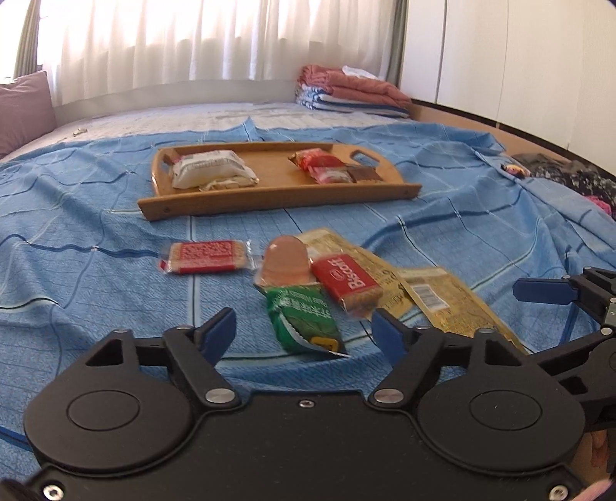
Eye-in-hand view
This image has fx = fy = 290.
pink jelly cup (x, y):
(x=287, y=260)
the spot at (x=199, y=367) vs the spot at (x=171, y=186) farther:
the spot at (x=171, y=186)
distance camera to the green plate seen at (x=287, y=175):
not visible
